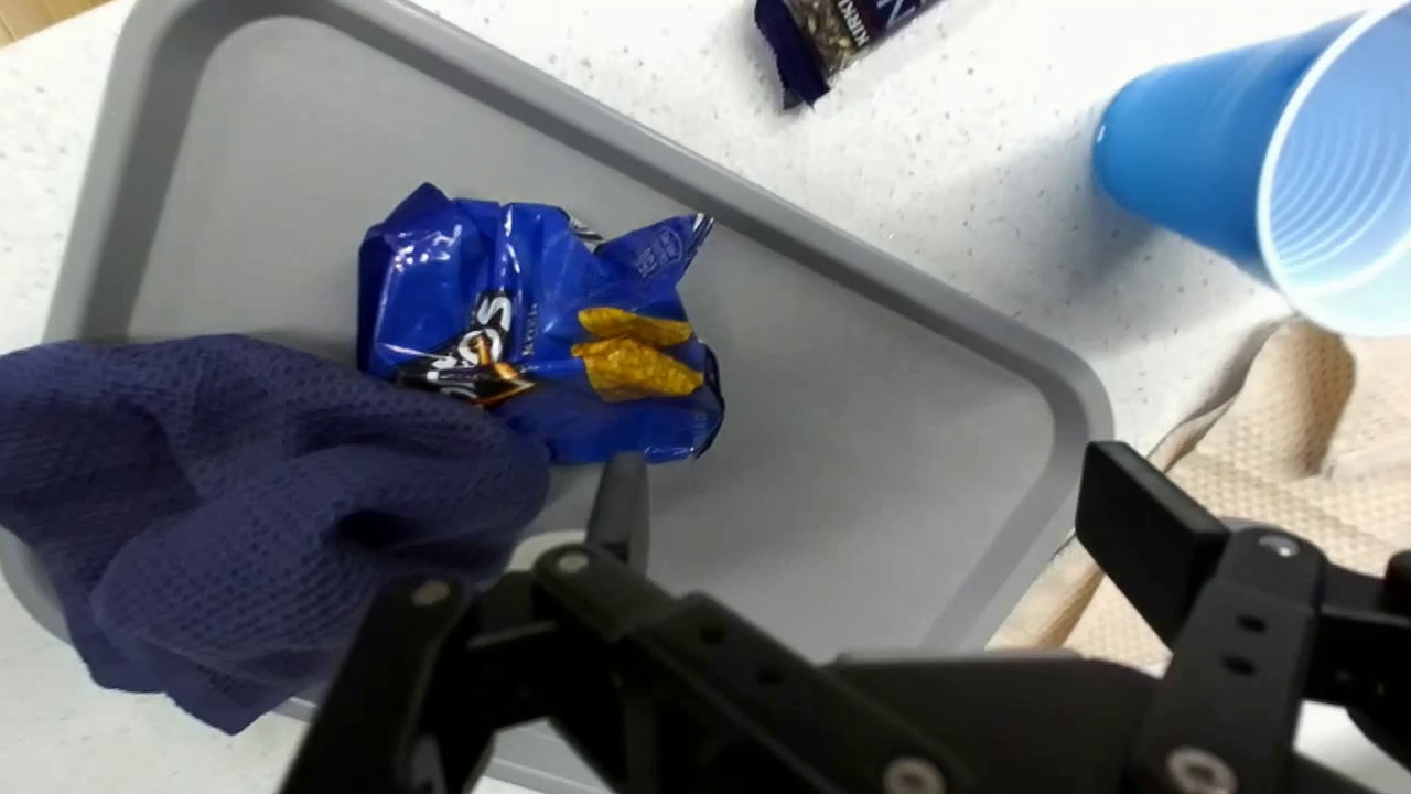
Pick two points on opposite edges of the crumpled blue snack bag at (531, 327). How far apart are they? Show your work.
True size: about 11.7 cm
Endpoints: (358, 309), (707, 347)
Size in pixels = sqrt((707 - 358)^2 + (347 - 309)^2) = 351 px
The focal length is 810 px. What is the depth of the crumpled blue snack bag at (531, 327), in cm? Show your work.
Distance = focal length * true size / size in pixels = 810 * 11.7 / 351 = 27.0 cm
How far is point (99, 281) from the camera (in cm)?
30.3
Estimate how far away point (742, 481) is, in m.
0.359
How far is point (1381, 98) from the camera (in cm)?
24.2
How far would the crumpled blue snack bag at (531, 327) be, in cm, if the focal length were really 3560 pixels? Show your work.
Distance = focal length * true size / size in pixels = 3560 * 11.7 / 351 = 118.7 cm
